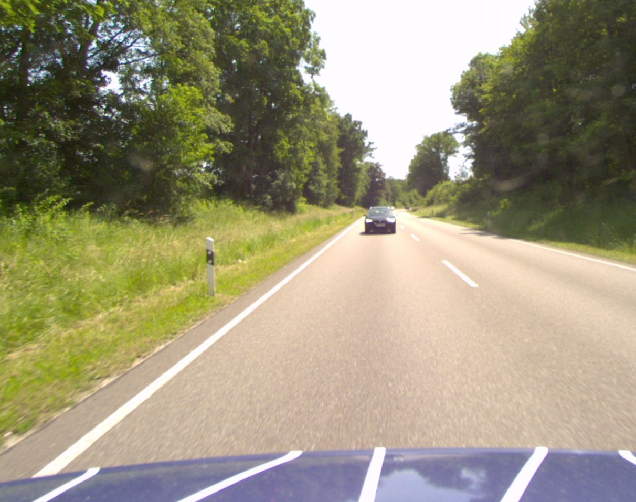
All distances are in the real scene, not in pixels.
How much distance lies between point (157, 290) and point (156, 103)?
37.5 feet

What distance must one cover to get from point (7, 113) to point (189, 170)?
691 cm

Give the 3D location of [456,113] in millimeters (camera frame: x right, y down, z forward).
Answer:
(19985, -19491, 64588)

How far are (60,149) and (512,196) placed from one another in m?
40.0

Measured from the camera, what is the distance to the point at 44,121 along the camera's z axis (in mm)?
16883

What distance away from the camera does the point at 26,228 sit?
520 inches

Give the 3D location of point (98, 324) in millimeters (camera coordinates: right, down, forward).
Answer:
(-3266, 1088, 7969)

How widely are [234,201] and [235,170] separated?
6.16m

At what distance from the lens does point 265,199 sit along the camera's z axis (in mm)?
38726

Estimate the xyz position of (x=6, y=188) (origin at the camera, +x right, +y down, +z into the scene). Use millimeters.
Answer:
(-8693, -1846, 14839)

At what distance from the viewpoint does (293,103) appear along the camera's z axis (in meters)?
34.6

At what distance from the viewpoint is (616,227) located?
59.8ft

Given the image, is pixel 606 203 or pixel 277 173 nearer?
pixel 606 203

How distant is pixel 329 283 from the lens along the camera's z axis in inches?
420

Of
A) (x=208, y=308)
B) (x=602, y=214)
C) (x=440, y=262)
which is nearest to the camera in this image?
(x=208, y=308)

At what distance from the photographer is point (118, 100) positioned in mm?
18714

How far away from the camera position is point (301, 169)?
36.3 m

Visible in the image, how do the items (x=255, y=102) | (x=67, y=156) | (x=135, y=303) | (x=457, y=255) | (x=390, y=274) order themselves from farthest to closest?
(x=255, y=102) > (x=67, y=156) > (x=457, y=255) > (x=390, y=274) > (x=135, y=303)

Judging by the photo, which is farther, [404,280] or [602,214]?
[602,214]

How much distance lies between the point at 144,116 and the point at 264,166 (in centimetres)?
2222

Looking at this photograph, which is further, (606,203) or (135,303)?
(606,203)

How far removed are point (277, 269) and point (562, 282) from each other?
7021mm

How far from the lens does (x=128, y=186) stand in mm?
18412
